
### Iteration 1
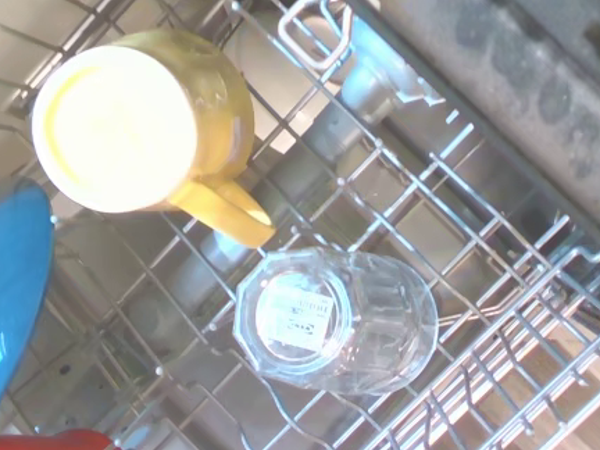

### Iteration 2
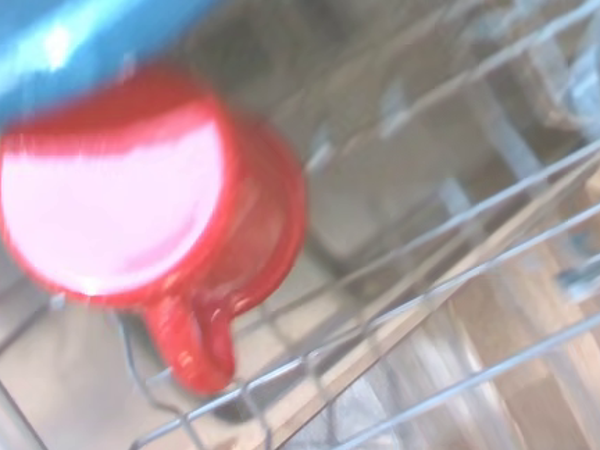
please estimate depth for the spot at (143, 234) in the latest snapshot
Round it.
The depth at the spot at (143, 234) in the latest snapshot is 0.26 m.
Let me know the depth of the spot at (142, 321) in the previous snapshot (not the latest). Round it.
The depth at the spot at (142, 321) in the previous snapshot (not the latest) is 0.54 m.
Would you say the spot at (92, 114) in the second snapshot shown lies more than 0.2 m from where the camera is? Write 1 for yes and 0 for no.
1
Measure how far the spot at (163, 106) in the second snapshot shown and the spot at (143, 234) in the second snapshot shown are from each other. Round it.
The Euclidean distance from the spot at (163, 106) in the second snapshot shown to the spot at (143, 234) in the second snapshot shown measures 0.04 m.
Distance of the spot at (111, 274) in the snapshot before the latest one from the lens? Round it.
The distance between the lens and the spot at (111, 274) in the snapshot before the latest one is 0.55 m.
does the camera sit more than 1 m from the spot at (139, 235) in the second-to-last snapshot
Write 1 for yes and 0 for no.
0
